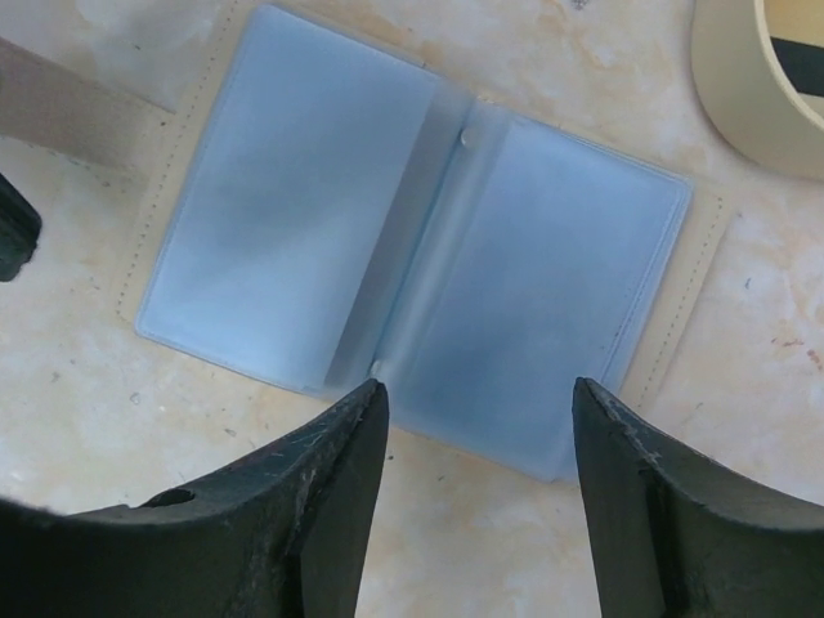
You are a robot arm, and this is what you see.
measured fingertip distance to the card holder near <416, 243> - 0.05 metres
